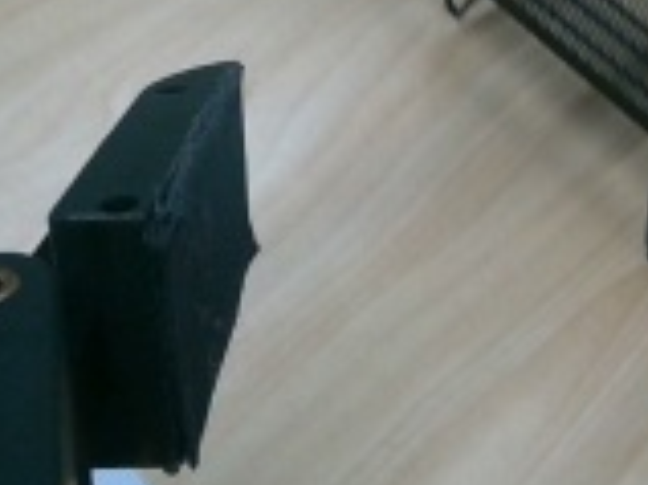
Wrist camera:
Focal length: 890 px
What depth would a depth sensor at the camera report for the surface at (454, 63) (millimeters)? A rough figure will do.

321 millimeters.

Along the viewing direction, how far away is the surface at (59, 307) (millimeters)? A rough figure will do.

75 millimeters.

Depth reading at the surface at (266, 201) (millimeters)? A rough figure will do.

277 millimeters.

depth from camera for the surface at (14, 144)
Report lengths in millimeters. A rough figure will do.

274 millimeters.

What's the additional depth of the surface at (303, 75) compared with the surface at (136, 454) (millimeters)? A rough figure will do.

218 millimeters.

